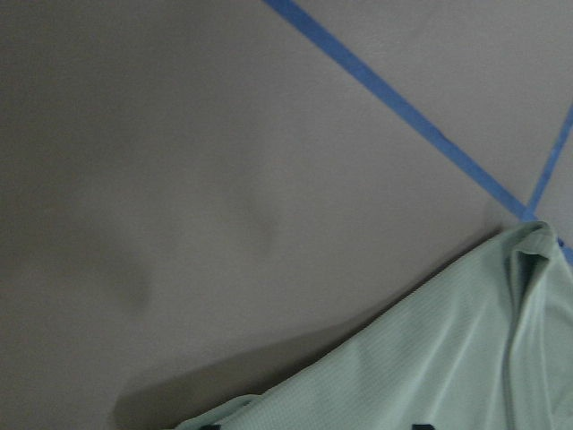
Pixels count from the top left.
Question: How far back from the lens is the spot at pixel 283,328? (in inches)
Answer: 7.9 inches

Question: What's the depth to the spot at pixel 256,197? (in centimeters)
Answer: 18.7 centimeters

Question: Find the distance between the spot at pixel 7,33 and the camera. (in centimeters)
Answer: 14.2 centimeters

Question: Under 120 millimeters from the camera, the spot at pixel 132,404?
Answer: no

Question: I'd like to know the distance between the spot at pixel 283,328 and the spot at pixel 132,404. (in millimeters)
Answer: 73 millimeters

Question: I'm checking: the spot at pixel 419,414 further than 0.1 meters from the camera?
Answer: yes

